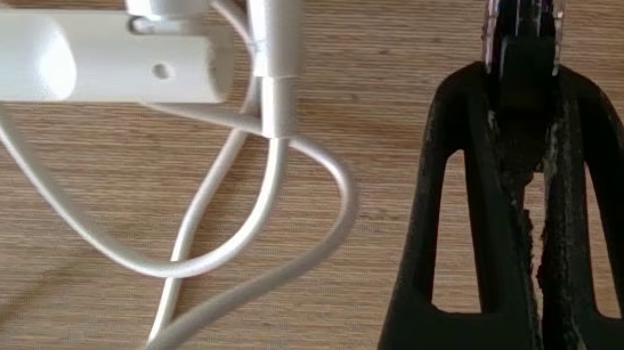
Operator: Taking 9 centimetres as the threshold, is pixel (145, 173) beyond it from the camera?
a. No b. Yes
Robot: b
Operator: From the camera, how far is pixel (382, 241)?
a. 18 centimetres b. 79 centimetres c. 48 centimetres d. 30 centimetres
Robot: a
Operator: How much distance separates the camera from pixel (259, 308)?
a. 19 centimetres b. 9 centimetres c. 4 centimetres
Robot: a
